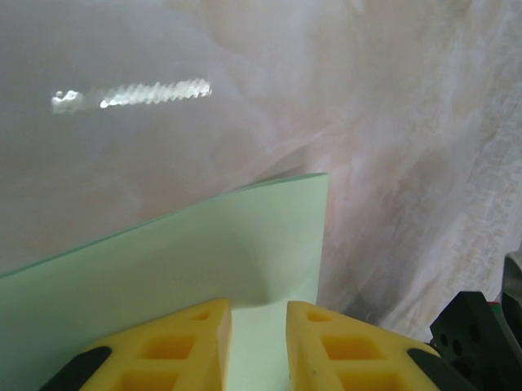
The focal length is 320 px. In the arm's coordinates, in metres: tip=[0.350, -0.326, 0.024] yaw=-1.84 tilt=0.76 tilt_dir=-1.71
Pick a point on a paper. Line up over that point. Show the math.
Paper: pixel (245, 246)
Spot straight below the gripper: (248, 308)
Offset right in the picture ≈ -0.001 m
Offset up in the picture ≈ 0.022 m
Picture right, in the arm's axes = (cos(yaw), sin(yaw)) = (cos(-1.84), sin(-1.84)) = (-0.266, -0.964)
Picture up, in the arm's axes = (-sin(yaw), cos(yaw)) = (0.964, -0.266)
Move = offset right * picture right + offset up * picture up = -0.001 * (-0.266, -0.964) + 0.022 * (0.964, -0.266) = (0.021, -0.005) m
Target = tip + move = (0.350, -0.326) + (0.021, -0.005) = (0.371, -0.331) m
Distance to move = sqrt(0.021^2 + (-0.005)^2) = 0.022 m
Lined up before the move (within 0.02 m)? 0.022 >= 0.02, so no
